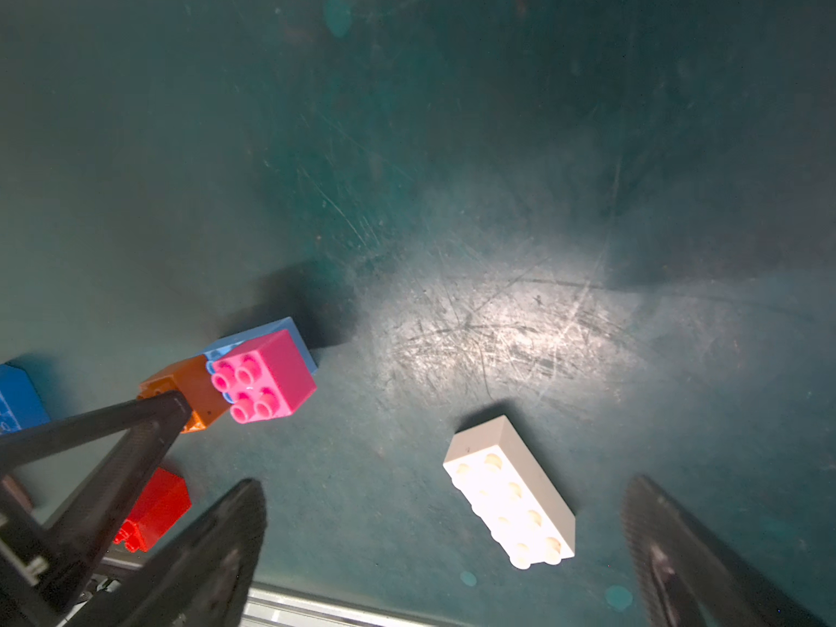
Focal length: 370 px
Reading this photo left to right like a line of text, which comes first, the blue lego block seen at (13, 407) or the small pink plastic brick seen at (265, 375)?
the blue lego block
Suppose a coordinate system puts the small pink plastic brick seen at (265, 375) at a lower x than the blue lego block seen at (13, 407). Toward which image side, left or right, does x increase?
left
